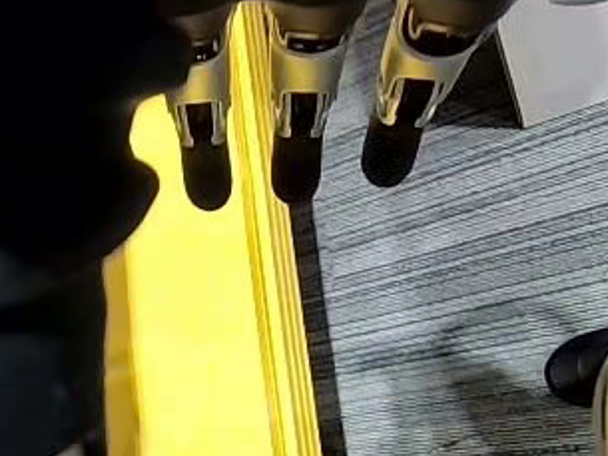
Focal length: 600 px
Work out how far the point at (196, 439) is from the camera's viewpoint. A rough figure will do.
In camera coordinates, the point at (196, 439) has a depth of 18 inches.
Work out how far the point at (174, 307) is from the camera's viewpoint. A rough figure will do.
In camera coordinates, the point at (174, 307) has a depth of 20 inches.
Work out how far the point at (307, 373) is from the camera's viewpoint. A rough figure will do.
In camera coordinates, the point at (307, 373) has a depth of 19 inches.
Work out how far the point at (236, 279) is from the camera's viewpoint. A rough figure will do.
In camera coordinates, the point at (236, 279) has a depth of 19 inches.
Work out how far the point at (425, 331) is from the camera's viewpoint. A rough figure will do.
In camera coordinates, the point at (425, 331) has a depth of 24 inches.
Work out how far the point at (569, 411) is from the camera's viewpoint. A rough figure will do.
In camera coordinates, the point at (569, 411) has a depth of 21 inches.
